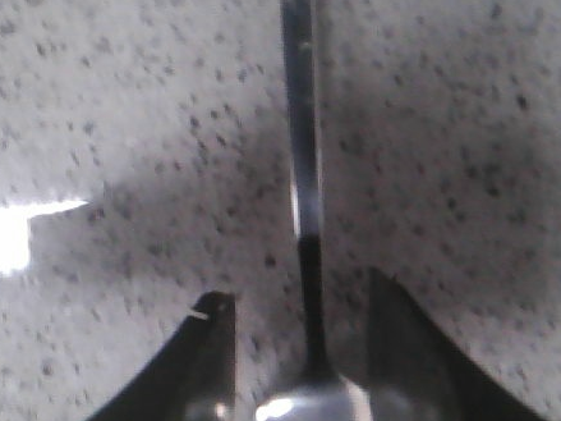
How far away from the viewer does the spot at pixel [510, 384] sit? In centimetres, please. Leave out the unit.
15.7

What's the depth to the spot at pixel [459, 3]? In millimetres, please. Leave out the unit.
134

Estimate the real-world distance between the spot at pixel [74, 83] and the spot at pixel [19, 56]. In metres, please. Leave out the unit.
0.012

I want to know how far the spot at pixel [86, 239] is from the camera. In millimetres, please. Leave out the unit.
140

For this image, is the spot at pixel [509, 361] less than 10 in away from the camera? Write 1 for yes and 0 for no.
1

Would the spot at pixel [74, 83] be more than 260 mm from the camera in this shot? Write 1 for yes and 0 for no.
0

